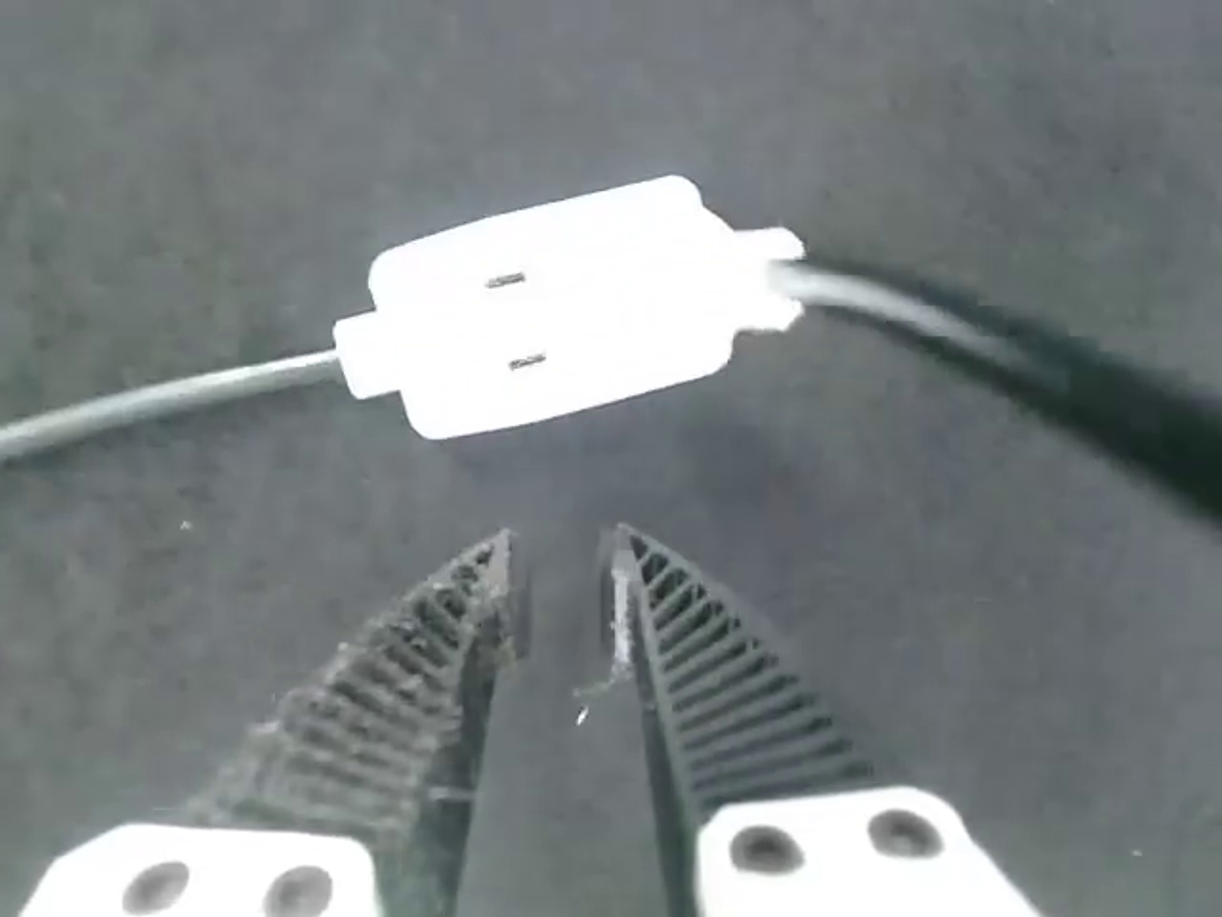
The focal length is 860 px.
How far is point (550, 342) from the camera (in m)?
0.120
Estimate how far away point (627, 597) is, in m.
0.117
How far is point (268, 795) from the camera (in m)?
0.082
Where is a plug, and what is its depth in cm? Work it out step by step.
Pixel: (510, 319)
Edges: (546, 205), (596, 405)
Size in pixels = sqrt((596 - 546)^2 + (405 - 205)^2) = 206 px
True size: about 2.9 cm
Depth = focal length * true size / size in pixels = 860 * 2.9 / 206 = 12.1 cm
